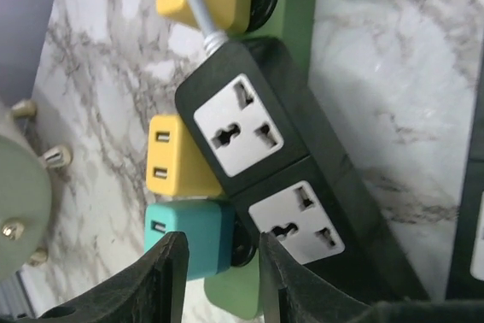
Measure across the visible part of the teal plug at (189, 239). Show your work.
Real size ≈ 4.1 cm
Opposite edges: (189, 200), (189, 279)
Size in the image = 279 - 200 = 79 px
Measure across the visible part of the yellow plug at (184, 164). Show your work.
Real size ≈ 3.3 cm
Opposite edges: (184, 195), (185, 127)
Size in the image = √((185 - 184)² + (195 - 127)²) = 68 px
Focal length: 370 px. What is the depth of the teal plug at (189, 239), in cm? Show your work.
Distance = focal length · real size / size in the image = 370 · 4.1 / 79 = 19.2 cm
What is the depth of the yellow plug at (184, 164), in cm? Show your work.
Distance = focal length · real size / size in the image = 370 · 3.3 / 68 = 18.0 cm
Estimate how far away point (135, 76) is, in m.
0.34
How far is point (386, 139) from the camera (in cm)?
18.7
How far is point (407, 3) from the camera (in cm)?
17.7
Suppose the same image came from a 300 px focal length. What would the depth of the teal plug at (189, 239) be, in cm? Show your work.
Distance = focal length · real size / size in the image = 300 · 4.1 / 79 = 15.6 cm
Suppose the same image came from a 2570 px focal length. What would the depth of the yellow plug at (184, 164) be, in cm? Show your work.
Distance = focal length · real size / size in the image = 2570 · 3.3 / 68 = 124.7 cm
